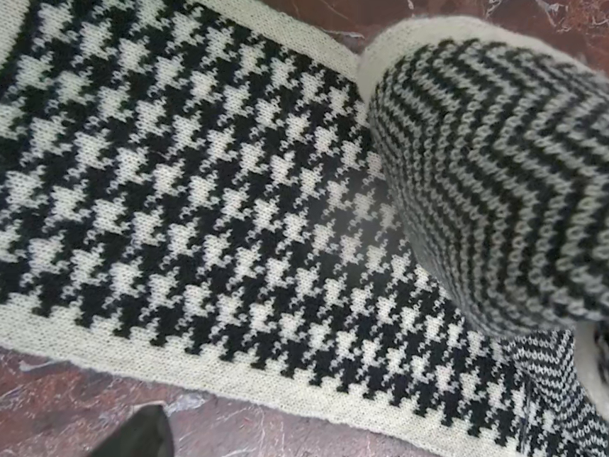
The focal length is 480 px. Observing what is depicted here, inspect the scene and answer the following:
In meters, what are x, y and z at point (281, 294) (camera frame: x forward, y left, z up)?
(0.287, 0.010, -0.034)

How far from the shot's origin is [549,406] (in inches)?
13.19

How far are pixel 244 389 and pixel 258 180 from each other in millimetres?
107

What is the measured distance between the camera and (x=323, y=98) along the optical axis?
0.285 m

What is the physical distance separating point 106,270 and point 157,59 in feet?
0.343

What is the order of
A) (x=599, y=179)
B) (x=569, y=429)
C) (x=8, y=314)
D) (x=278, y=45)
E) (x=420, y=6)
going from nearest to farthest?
(x=599, y=179) < (x=8, y=314) < (x=278, y=45) < (x=420, y=6) < (x=569, y=429)

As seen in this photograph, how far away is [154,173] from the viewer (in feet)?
0.877

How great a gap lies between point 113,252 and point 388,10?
0.688 feet

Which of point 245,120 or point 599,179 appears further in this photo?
point 245,120

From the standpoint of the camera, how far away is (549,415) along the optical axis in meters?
0.335

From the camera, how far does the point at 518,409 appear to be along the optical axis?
1.070ft

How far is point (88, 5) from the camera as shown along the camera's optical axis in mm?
251

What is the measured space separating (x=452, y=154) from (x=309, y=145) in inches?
5.25

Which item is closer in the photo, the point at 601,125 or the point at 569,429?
the point at 601,125

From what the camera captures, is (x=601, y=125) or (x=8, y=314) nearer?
(x=601, y=125)

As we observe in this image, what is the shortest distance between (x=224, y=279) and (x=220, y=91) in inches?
3.82

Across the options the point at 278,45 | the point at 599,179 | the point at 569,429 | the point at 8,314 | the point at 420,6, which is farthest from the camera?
the point at 569,429

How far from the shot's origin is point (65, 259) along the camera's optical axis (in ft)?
0.857

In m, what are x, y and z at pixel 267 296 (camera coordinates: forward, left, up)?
(0.285, 0.018, -0.034)

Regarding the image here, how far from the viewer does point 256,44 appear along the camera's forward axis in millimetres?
275

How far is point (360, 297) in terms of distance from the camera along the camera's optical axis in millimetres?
298

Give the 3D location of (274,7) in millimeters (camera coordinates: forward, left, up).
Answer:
(280, 17, 125)
